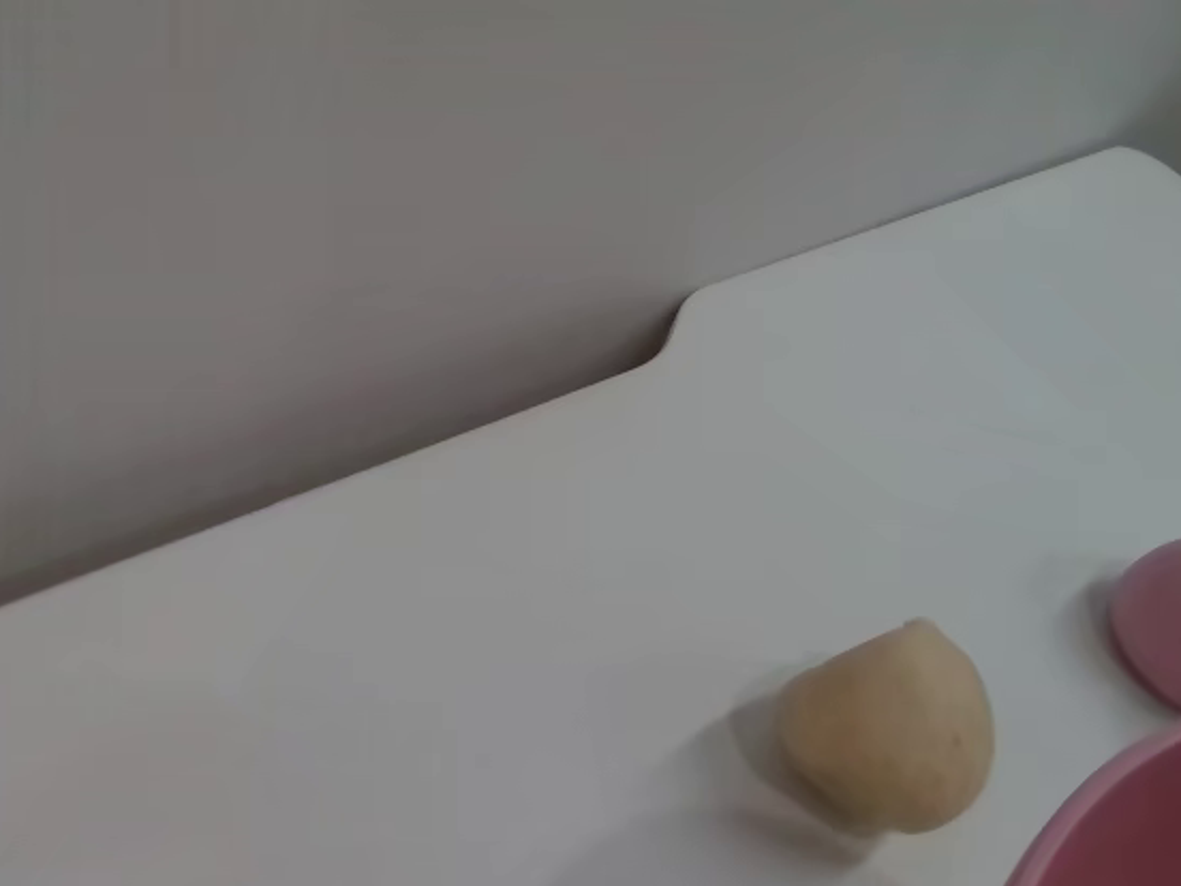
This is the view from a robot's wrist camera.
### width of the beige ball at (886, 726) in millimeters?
About 53 mm

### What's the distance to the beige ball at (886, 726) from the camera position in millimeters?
About 333 mm

